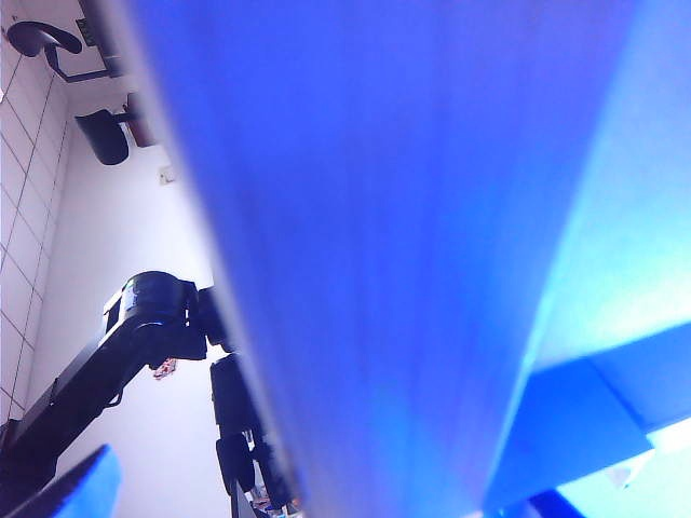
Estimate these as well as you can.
range to the spot at x=52, y=321 ... 14.0 ft
the spot at x=123, y=276 z distance from camera ... 15.0 ft
the spot at x=18, y=386 minus the spot at x=5, y=438 depth ... 10.3 ft
